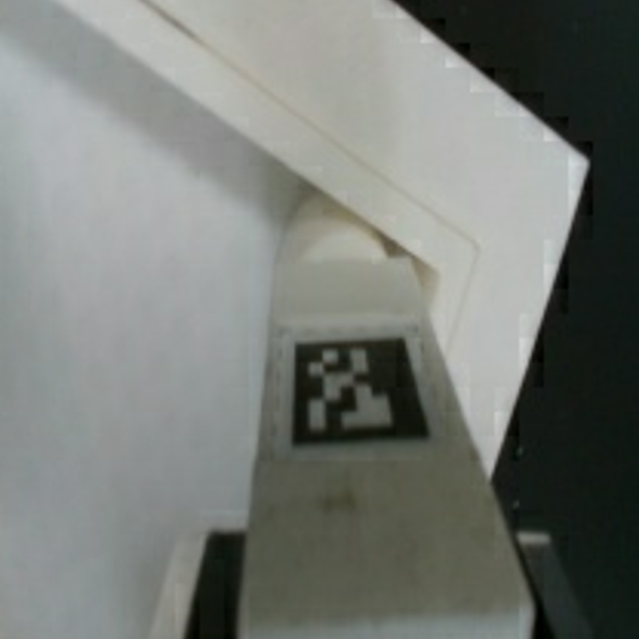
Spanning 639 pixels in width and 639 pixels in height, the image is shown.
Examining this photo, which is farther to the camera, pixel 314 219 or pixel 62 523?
pixel 62 523

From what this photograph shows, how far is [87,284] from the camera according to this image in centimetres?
14.1

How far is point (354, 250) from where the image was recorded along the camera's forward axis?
120 millimetres

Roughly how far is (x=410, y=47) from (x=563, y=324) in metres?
0.084

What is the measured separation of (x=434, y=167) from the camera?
114mm

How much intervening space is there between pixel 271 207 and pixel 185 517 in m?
0.065

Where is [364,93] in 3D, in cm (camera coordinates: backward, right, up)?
(-11.0, 1.0, 2.9)

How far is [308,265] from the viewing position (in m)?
0.116

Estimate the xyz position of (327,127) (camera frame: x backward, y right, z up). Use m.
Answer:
(-0.111, 0.002, 0.025)

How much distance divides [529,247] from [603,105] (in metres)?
0.047

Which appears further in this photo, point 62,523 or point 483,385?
point 62,523

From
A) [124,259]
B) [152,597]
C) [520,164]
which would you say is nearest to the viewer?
[520,164]

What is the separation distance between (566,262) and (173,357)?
0.404ft

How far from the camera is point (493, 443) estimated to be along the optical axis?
0.426 ft

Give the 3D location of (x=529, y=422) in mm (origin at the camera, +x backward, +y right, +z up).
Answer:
(-163, 71, -19)

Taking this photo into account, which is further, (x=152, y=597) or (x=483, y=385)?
(x=152, y=597)

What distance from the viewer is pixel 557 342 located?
15.8 centimetres

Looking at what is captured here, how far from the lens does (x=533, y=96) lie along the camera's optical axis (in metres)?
0.141

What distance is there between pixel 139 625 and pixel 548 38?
0.165 metres

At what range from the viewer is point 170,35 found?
0.343ft

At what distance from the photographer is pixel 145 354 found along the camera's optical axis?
147 millimetres

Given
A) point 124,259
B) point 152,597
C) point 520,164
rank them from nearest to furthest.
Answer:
point 520,164 < point 124,259 < point 152,597

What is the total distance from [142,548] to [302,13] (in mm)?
110
